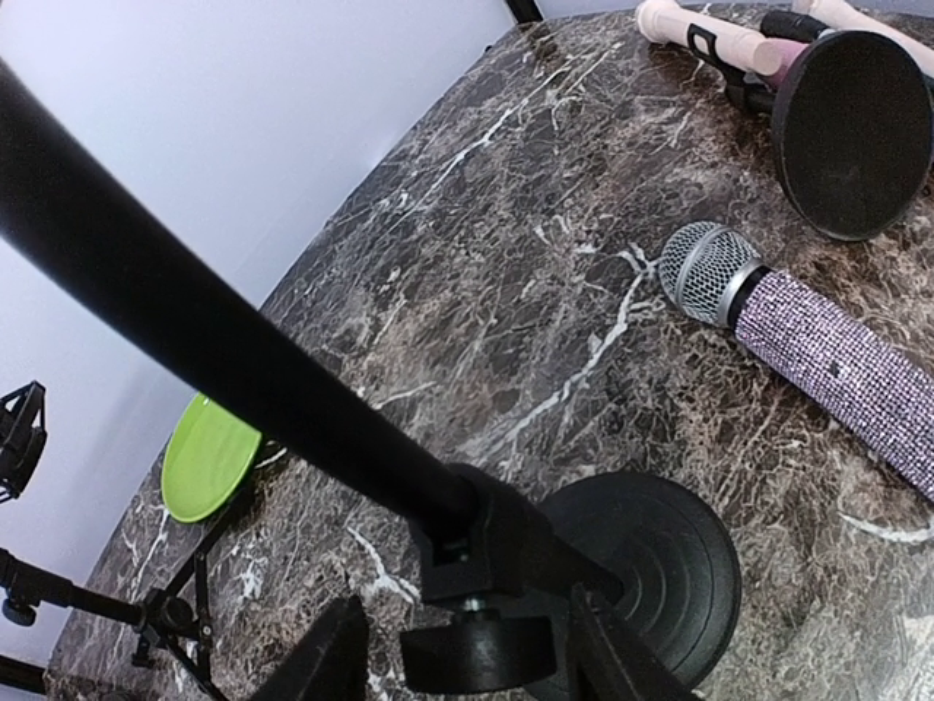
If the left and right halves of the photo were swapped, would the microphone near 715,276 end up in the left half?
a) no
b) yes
b

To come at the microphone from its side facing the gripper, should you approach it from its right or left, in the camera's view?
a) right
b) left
b

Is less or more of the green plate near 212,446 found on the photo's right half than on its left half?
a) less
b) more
a

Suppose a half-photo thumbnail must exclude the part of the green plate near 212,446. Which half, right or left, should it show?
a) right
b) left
a

